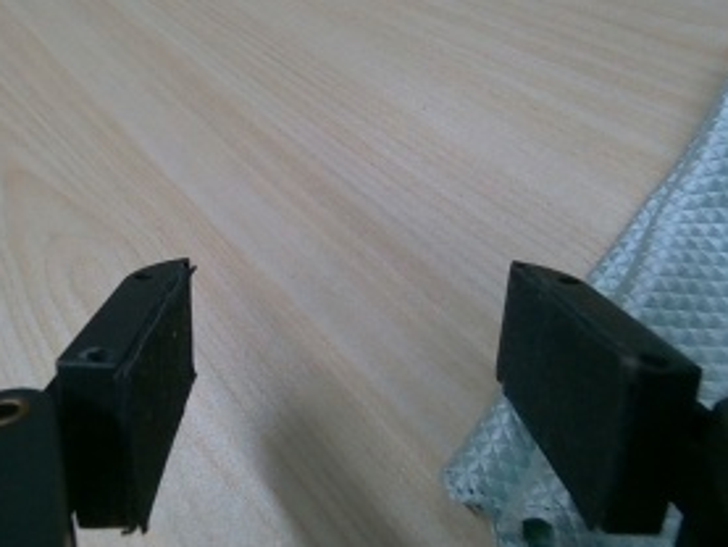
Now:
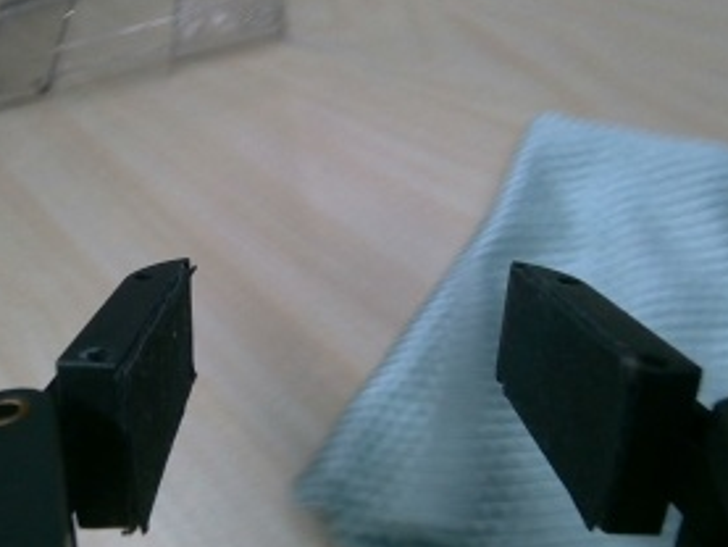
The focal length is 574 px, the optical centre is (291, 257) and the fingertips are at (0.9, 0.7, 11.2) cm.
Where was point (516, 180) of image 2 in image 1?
out of view
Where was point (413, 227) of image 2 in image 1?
[584, 168]
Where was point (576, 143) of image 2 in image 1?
out of view
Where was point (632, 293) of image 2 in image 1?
out of view
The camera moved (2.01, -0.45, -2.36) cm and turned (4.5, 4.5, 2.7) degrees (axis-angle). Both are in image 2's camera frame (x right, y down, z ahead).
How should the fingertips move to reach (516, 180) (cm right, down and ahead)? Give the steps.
Same point in image 1: out of view, so can't triangulate
Depth by eye ≈ 14.7 cm
Right of the camera = (x - centre x) × depth / focal length = (516 - 291) × 14.7 / 574 = 5.8 cm
Down from the camera = (y - centre y) × depth / focal length = (180 - 257) × 14.7 / 574 = -2.0 cm
Offset = (right, down, depth) - fingertips = (5.8, -2.0, 14.7) - (0.9, 0.7, 11.2) = (4.9, -2.7, 3.5) cm
Between the fingers? no
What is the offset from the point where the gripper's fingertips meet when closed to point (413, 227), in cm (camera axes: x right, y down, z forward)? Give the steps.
Same point in image 1: (584, 168)
Lens distortion: small
With the camera's turn undone = (584, 168) rotated by (-4.5, -4.5, -2.7) degrees = (524, 204)
Parallax in x = 524 - 413 = 111 px
Pixels from centre = 524 - 291 = 233 px
Depth = (focal length × move right - pixels from centre × move ahead) / parallax = (574 × 2.01 - 233 × (-2.36)) / 111 = (1153.74 - (-549.88)) / 111 = 1703.62 / 111 = 15.3 cm
Right of the camera = (x - centre x) × depth / focal length = (413 - 291) × 15.3 / 574 = 3.3 cm
Down from the camera = (y - centre y) × depth / focal length = (227 - 257) × 15.3 / 574 = -0.8 cm
Offset = (right, down, depth) - fingertips = (3.3, -0.8, 15.3) - (0.9, 0.7, 11.2) = (2.4, -1.5, 4.1) cm
Between the fingers? no
